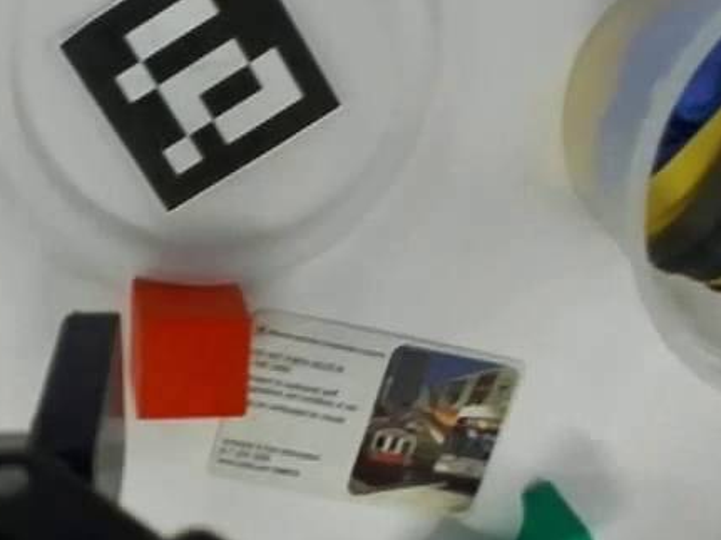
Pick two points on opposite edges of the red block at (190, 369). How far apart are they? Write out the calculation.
True size: about 3.7 cm
Edge pixels: (190, 283), (190, 420)
Size in pixels = 420 - 283 = 137 px
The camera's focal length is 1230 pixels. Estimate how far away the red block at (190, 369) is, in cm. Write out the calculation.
Distance = focal length * true size / size in pixels = 1230 * 3.7 / 137 = 33.2 cm
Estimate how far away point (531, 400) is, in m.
0.369
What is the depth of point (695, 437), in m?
0.381
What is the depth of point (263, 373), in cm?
35.4
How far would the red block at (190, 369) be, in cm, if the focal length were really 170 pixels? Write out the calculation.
Distance = focal length * true size / size in pixels = 170 * 3.7 / 137 = 4.6 cm
